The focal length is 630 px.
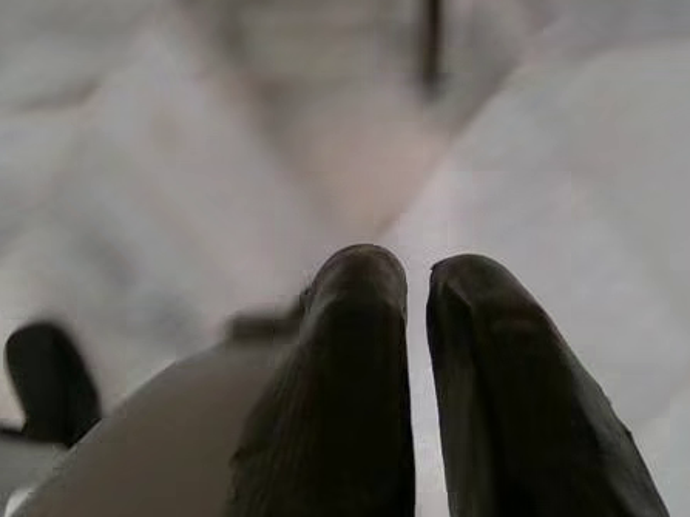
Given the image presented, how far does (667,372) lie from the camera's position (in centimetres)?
63.6

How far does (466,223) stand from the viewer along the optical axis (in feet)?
2.02

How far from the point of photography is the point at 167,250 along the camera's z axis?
2.094ft

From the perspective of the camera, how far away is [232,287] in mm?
638

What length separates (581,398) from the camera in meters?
0.06

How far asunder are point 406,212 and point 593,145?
0.643 ft

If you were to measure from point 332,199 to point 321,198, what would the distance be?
11mm

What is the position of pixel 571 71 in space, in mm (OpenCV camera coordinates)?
(222, -183, 592)

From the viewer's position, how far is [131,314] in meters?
0.65

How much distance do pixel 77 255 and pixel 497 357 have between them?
0.65 metres

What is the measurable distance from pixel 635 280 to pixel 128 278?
513 millimetres

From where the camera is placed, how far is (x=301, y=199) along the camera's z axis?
0.62m

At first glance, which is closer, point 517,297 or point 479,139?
point 517,297

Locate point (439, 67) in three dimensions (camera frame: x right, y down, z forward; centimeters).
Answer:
(9.2, -18.7, 59.7)

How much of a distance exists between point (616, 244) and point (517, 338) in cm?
59.8

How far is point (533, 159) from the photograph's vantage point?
0.60 meters

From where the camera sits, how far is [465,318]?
75 mm

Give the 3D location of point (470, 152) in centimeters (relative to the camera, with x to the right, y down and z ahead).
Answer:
(12.3, -10.6, 60.7)

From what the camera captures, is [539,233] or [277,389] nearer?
[277,389]

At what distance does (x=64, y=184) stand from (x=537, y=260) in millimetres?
484
